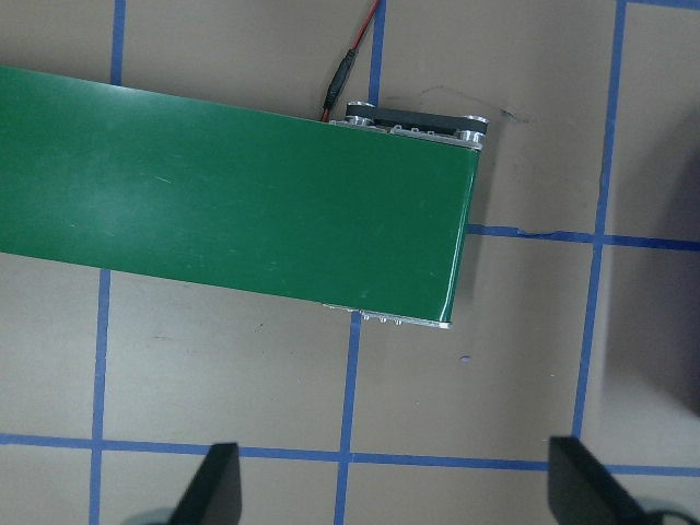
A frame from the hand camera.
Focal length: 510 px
Q1. the spot at pixel <335, 296> or the spot at pixel <614, 496> nearer to camera
A1. the spot at pixel <614, 496>

Q2. What distance separates the spot at pixel <335, 296> from the spot at pixel <186, 287>?
A2. 6.3 in

Q3. Taking depth into account, what's the distance between the spot at pixel <73, 455> and the spot at pixel <531, 489>?
A3. 18.4 in

Q4. Can you estimate how far the spot at pixel <614, 496> is from the spot at pixel <664, 394>?
A4. 19.8 in

